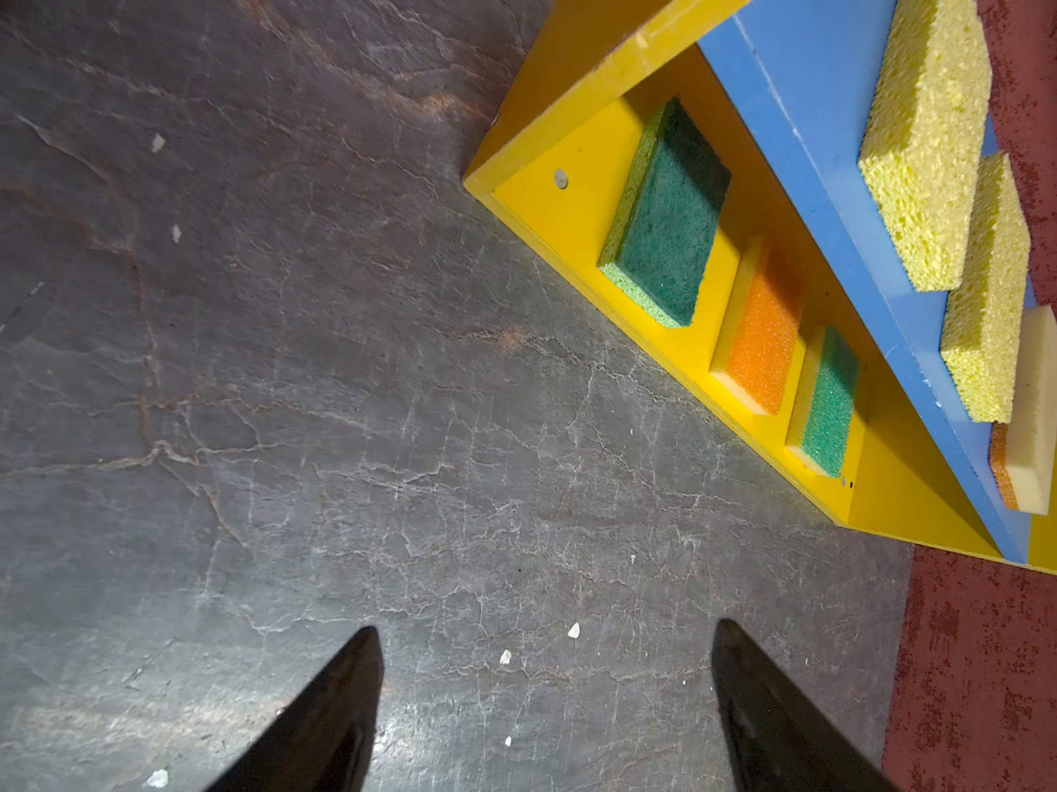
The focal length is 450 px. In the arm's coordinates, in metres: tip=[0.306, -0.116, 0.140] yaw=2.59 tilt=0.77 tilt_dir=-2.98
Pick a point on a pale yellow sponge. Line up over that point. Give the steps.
Pale yellow sponge: at (985, 303)
Spot straight below the gripper: (367, 518)
Gap right in the picture ≈ 0.247 m
Gap up in the picture ≈ 0.091 m
Picture right, in the arm's axes = (cos(yaw), sin(yaw)) = (cos(2.59), sin(2.59)) = (-0.852, 0.524)
Picture up, in the arm's axes = (-sin(yaw), cos(yaw)) = (-0.524, -0.852)
Move = gap right · picture right + gap up · picture up = 0.247 · (-0.852, 0.524) + 0.091 · (-0.524, -0.852) = (-0.258, 0.052) m
New position = tip + move = (0.306, -0.116) + (-0.258, 0.052) = (0.048, -0.064) m
Length of the move = √((-0.258)² + 0.052²) = 0.263 m
Lined up before the move (within 0.02 m)? 0.263 ≥ 0.02, so no
